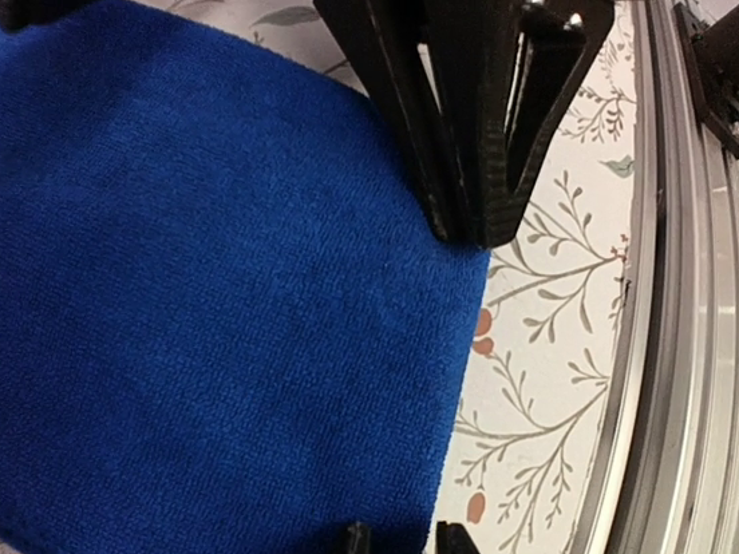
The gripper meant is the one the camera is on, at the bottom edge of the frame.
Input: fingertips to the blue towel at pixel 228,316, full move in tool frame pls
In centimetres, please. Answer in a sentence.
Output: From the current fingertip position, the blue towel at pixel 228,316 is reached by moving 3.7 cm left, 4.6 cm up and 2.1 cm forward.
